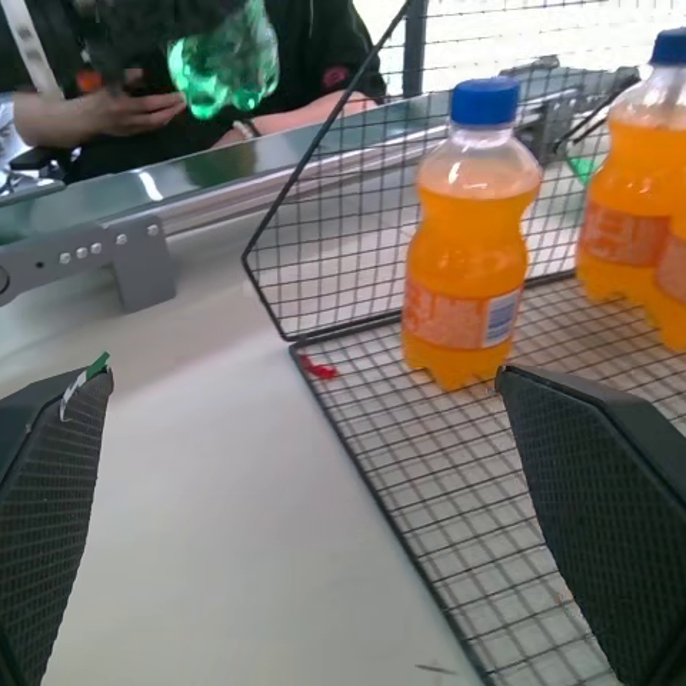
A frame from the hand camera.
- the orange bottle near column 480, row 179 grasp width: 50 millimetres
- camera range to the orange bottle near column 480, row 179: 263 millimetres
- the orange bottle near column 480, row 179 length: 161 millimetres
